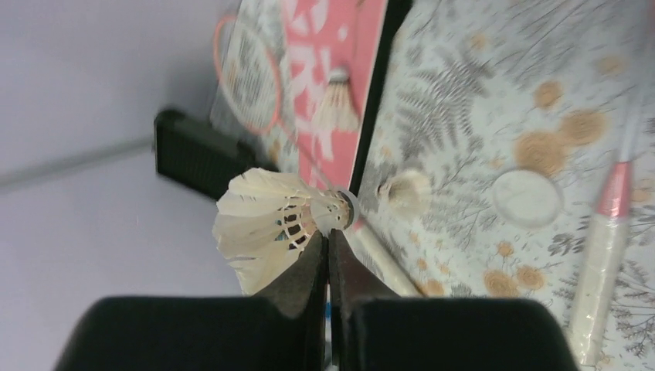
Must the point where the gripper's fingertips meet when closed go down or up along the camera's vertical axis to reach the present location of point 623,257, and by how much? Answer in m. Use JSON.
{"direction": "down", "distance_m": 0.041}

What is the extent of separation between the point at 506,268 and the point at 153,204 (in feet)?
2.851

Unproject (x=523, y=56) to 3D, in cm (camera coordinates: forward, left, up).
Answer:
(28.8, -16.8, 11.5)

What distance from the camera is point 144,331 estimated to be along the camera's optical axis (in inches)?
1.25

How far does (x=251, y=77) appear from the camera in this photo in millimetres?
673

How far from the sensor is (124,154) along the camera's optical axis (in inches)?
35.77

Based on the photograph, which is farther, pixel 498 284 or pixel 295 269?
pixel 498 284

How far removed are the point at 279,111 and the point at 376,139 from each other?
0.250m

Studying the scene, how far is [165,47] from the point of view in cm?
65.3

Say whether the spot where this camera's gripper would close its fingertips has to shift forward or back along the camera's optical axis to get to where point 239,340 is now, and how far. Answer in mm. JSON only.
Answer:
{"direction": "back", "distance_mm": 118}

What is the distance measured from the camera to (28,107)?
60.9 cm

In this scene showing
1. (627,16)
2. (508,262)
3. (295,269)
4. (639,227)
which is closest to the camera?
(295,269)

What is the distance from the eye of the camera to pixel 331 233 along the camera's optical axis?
0.415ft

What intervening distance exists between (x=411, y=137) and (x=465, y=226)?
12.7 cm

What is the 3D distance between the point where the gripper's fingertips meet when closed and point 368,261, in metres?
0.467

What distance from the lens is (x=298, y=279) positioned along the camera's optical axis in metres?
0.084

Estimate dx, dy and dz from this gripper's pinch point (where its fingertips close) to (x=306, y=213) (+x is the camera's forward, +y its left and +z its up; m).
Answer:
(0.028, 0.012, 0.005)

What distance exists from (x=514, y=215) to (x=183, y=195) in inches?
33.95

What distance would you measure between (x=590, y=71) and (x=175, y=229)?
934mm

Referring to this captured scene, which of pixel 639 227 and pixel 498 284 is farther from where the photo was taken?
pixel 498 284

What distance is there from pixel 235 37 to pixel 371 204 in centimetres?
43.0

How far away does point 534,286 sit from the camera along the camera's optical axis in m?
0.362

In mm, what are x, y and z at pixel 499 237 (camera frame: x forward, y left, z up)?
(373, -190, -54)

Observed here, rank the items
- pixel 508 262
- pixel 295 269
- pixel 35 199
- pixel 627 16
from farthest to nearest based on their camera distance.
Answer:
pixel 35 199
pixel 508 262
pixel 627 16
pixel 295 269

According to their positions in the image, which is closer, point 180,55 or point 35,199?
point 180,55

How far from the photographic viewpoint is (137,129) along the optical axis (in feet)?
2.866

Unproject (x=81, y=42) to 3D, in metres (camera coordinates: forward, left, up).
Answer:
(0.539, 0.407, 0.240)
